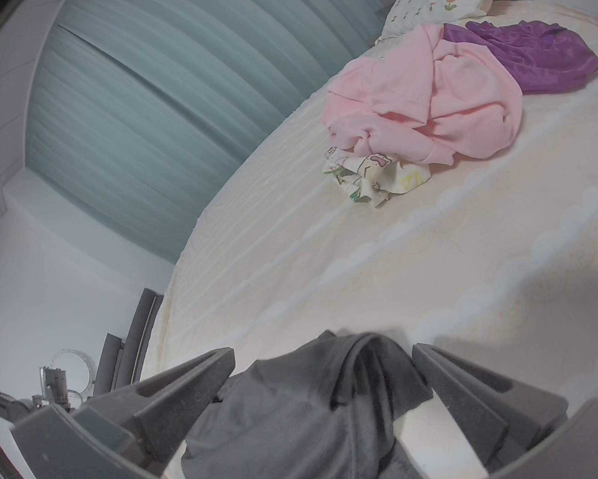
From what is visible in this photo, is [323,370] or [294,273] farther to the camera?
[294,273]

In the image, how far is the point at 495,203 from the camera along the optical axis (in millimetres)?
97

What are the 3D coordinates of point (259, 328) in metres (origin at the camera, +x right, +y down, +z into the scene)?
(-0.048, 0.105, 0.217)

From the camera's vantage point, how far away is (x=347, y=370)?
9.3 centimetres

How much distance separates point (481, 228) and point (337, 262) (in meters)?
0.124

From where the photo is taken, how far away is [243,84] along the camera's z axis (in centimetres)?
112.2

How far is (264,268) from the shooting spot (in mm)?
281

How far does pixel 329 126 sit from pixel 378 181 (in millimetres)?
128

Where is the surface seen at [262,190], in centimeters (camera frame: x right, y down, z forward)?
(-9.5, -12.5, 49.7)

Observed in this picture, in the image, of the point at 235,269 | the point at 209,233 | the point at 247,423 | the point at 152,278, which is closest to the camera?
the point at 247,423

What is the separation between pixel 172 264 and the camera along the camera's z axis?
231.1 cm

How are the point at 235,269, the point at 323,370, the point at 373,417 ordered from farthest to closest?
the point at 235,269, the point at 323,370, the point at 373,417

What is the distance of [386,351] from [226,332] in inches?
9.87

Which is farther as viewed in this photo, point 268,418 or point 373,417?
point 268,418

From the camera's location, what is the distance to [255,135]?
1.379m

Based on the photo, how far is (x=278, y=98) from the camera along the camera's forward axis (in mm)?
1202

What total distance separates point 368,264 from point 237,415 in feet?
0.611

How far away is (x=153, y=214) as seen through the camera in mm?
1811

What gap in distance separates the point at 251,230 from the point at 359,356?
34.2 centimetres

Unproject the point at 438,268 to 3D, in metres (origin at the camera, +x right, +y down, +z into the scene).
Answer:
(0.094, 0.019, 0.111)

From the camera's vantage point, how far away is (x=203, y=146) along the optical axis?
1.402m

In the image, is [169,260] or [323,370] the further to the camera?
[169,260]

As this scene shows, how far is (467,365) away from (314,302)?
0.138 metres
